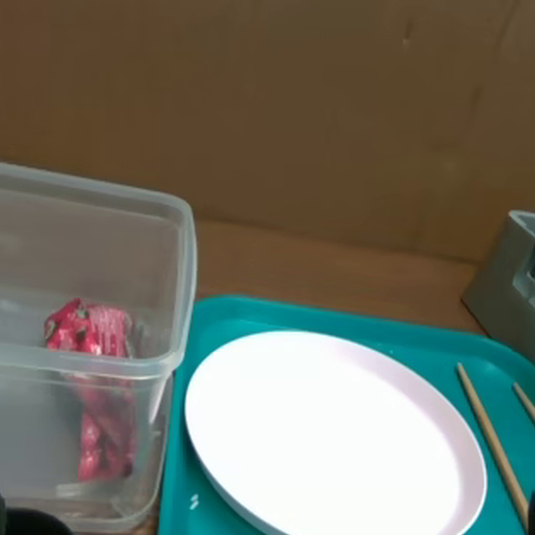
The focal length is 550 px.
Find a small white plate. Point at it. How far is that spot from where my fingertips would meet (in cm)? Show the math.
Where the fingertips would meet: at (263, 501), depth ≈ 9.5 cm
Small white plate: at (337, 446), depth ≈ 34.3 cm
Forward = object depth - fingertip depth = 34.3 - 9.5 = 24.8 cm
Right of the fingertips ≈ 4.3 cm
Down from the fingertips ≈ 5.3 cm
Straight-line distance = √(forward² + right² + down²) = √(24.8² + 4.3² + 5.3²) = 25.7 cm
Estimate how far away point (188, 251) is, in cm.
30.6
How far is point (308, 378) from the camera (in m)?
0.392
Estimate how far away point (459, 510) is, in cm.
31.1
